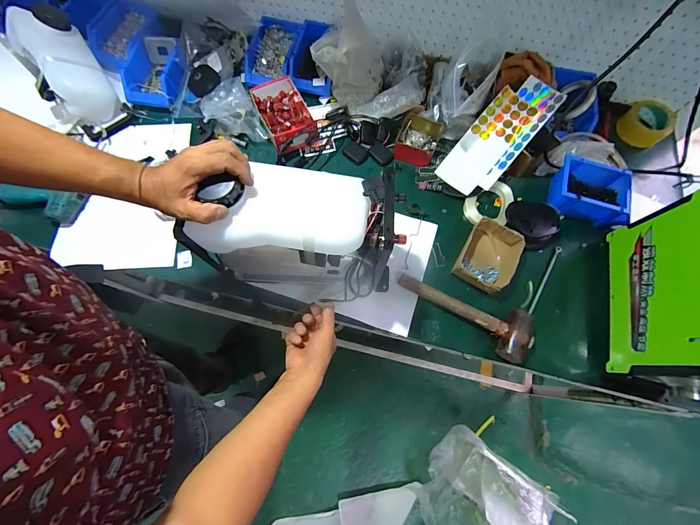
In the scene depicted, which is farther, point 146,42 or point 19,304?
point 146,42

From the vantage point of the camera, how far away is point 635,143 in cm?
80.5

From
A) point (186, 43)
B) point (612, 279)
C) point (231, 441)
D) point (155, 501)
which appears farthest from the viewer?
point (186, 43)

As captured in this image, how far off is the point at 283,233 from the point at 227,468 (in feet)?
0.971

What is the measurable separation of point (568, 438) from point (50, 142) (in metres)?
1.710

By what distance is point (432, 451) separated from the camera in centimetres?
116.3

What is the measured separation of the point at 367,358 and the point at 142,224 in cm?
103.6

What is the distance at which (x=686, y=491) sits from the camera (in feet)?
3.873

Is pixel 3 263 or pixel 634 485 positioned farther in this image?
pixel 634 485

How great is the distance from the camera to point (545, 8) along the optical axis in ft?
2.287

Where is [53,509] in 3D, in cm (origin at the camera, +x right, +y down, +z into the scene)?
(-18.9, 15.8, 19.8)

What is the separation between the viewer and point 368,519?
3.610 feet

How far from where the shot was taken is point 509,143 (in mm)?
724

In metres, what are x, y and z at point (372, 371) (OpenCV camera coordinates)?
(0.094, 0.457, 1.291)

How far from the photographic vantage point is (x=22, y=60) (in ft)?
2.485

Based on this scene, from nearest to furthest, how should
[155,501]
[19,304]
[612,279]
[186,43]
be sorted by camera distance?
[19,304] < [155,501] < [612,279] < [186,43]

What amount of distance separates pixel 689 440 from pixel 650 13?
1533mm

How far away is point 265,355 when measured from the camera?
1.321 m

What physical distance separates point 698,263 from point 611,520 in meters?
1.159

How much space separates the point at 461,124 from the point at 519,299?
44.6 cm

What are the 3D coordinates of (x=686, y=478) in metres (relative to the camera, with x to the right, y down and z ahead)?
(1.302, 0.837, 1.199)

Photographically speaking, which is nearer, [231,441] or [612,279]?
[231,441]

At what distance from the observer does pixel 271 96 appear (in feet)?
2.615
